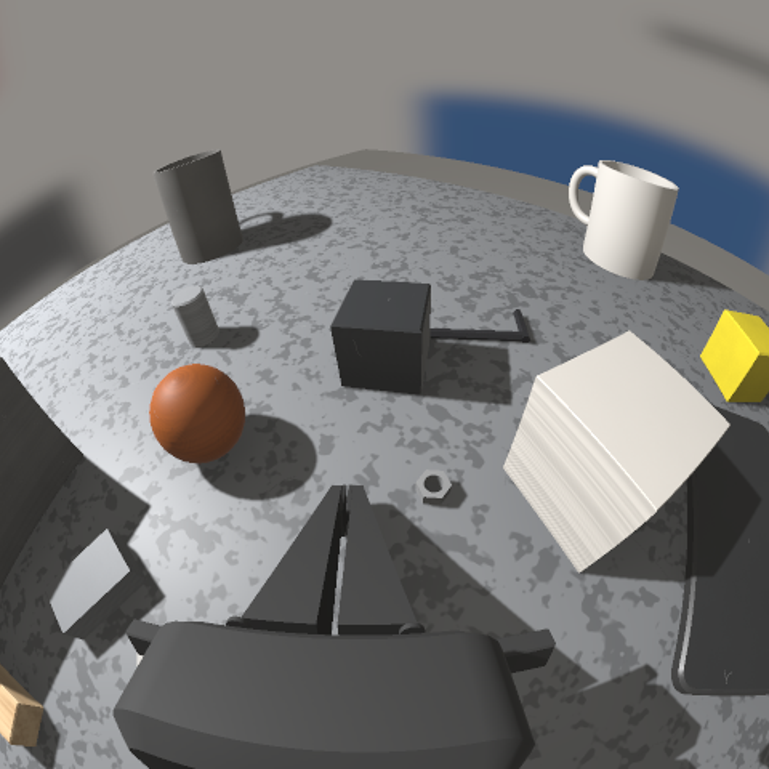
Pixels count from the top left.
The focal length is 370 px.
[request] Is the robot's tool lined up with the hex key located at (486, 335), allowing 50 millimetres of error? (yes/no)
[reply] No.
[request] Is the nut located at (430, 479) inside 50 millimetres of the manipulator's finger tips? (yes/no)
[reply] Yes.
[request] Need to align with the ball located at (197, 414): what's my horizontal and vertical correction? No need to be exact.
[reply] Left 61 millimetres; up 34 millimetres.
[request] up or down, end-effector frame, gripper line to the phone located at (720, 563), how far
No need to be exact.
[reply] Down 20 millimetres.
[request] Find the gripper-frame vertical offset from the pointing axis to the block located at (383, 335). No need to be exact.
[reply] Up 63 millimetres.
[request] What 3D move, in the hand's own frame, puts the fingertips on the cylinder located at (196, 316)? No need to be exact.
[reply] Left 102 millimetres; up 73 millimetres; forward 88 millimetres.
[request] Work out how much the end effector should move sideways and vertically to point at the block located at (95, 585). No need to be exact.
[reply] Left 107 millimetres; down 30 millimetres.
